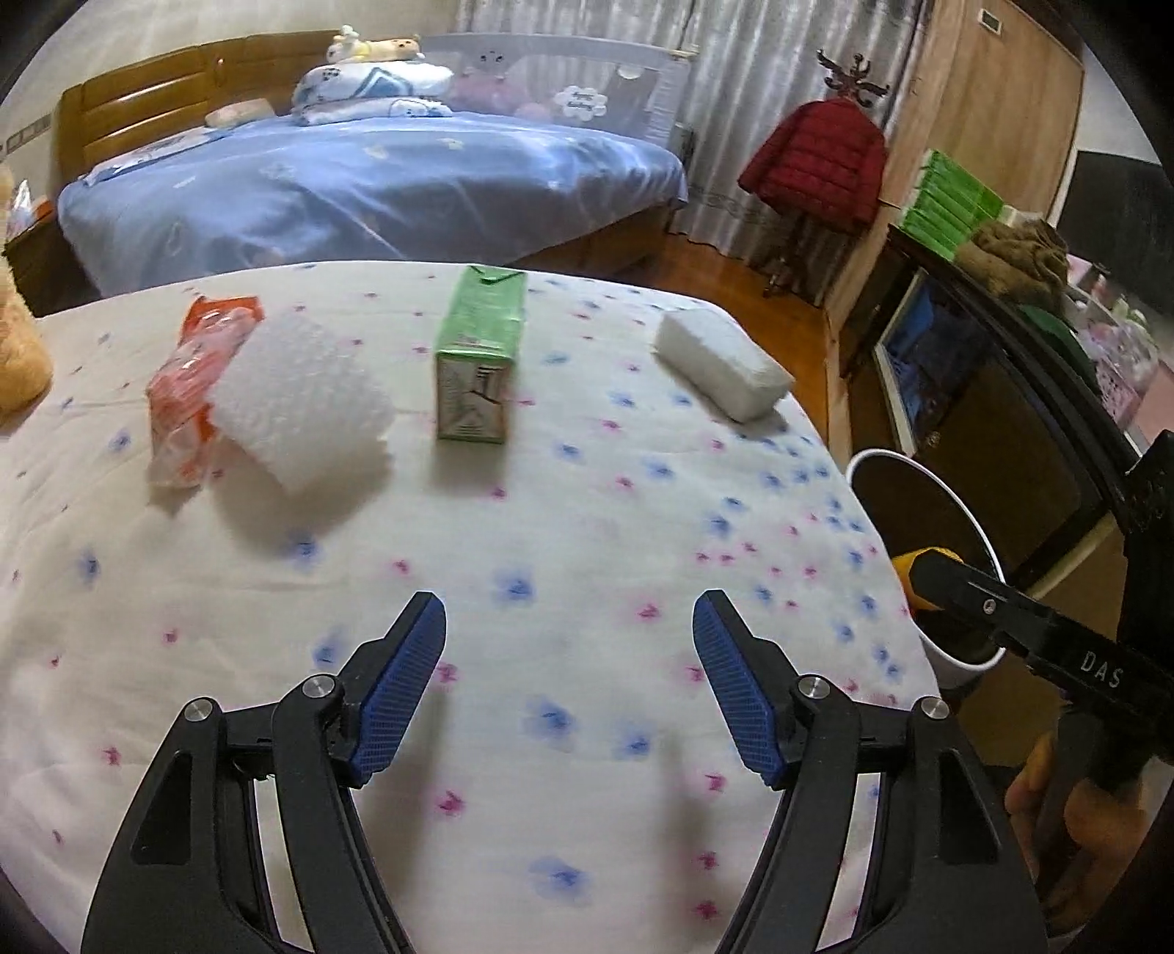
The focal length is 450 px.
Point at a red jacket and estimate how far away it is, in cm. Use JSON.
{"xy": [815, 161], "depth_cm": 141.4}
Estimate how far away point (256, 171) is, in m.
0.334
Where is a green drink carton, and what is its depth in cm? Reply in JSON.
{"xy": [479, 357], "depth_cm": 16.7}
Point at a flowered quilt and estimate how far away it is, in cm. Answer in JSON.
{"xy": [514, 528], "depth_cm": 17.2}
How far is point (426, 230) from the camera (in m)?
0.528
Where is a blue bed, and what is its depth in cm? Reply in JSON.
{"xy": [367, 190], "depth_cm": 42.4}
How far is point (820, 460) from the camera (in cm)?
23.8
